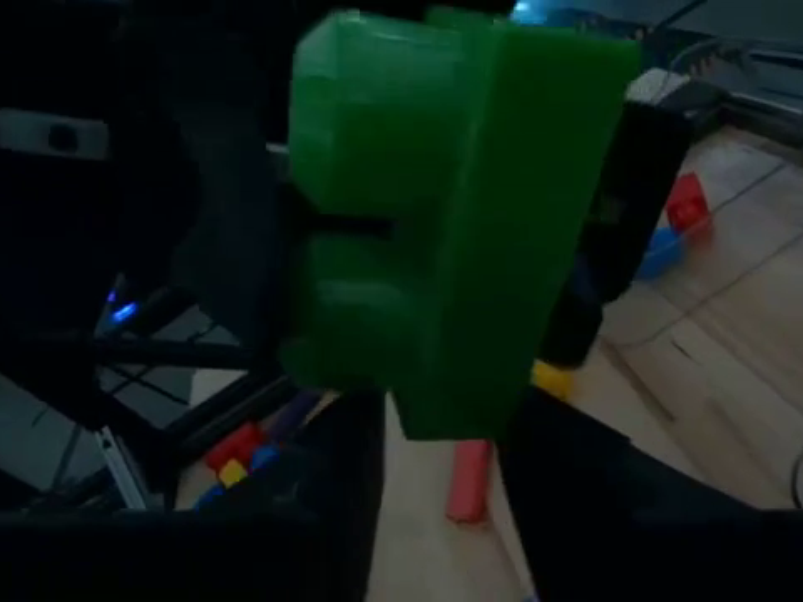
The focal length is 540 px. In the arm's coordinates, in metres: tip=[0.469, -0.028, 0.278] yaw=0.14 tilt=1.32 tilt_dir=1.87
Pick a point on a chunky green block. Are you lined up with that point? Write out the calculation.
Chunky green block: at (455, 111)
Where the gripper would land if lowered vertically: (443, 395)
Error right in the image ≈ 0.029 m
Error up in the image ≈ -0.002 m
Image right, in the arm's axes = (cos(yaw), sin(yaw)) = (cos(0.14), sin(0.14)) = (0.990, 0.140)
Image up, in the arm's axes = (-sin(yaw), cos(yaw)) = (-0.140, 0.990)
Move = error right × image right + error up × image up = 0.029 × (0.990, 0.140) + (-0.002) × (-0.140, 0.990) = (0.029, 0.002) m
New position = tip + move = (0.469, -0.028) + (0.029, 0.002) = (0.498, -0.026) m
Length of the move = √(0.029² + 0.002²) = 0.029 m
Lined up (within 0.02 m)? 0.029 ≥ 0.02, so no
